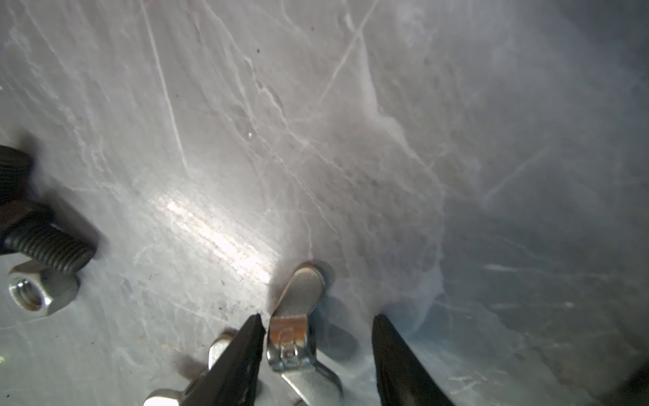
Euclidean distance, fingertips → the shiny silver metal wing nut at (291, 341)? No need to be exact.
around 0.01 metres
